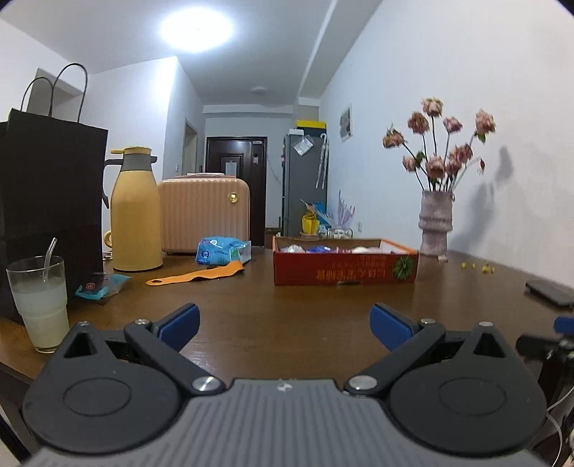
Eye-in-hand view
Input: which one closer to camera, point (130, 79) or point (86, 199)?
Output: Point (86, 199).
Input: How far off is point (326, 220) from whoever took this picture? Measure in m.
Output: 2.84 metres.
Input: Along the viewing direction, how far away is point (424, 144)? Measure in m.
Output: 1.23 metres.
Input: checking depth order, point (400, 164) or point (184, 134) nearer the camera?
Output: Point (400, 164).
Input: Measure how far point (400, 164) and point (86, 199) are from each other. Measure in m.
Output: 1.62 metres.
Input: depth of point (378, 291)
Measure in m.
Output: 0.51 metres.
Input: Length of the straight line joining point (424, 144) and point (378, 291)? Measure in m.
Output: 1.10 metres.
